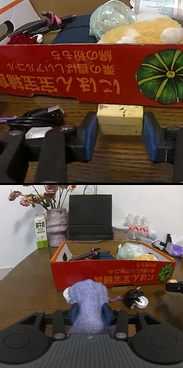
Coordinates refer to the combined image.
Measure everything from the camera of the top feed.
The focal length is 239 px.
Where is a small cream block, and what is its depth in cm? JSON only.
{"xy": [120, 120], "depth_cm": 14.3}
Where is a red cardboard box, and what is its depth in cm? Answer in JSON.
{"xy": [72, 77], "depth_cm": 23.0}
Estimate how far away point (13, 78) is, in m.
0.253
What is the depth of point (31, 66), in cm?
23.4
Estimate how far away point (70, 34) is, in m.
0.341
